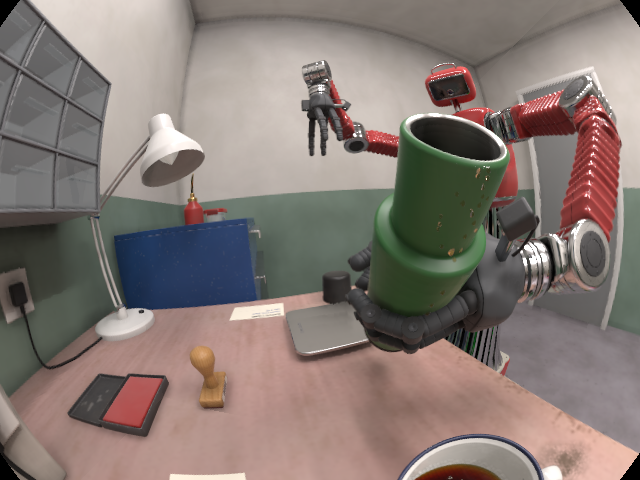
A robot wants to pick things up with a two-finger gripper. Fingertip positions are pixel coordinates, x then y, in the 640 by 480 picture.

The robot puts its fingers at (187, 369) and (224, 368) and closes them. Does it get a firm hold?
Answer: Yes

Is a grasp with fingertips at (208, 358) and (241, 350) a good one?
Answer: No

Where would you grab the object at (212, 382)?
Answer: [[187, 368], [226, 366]]

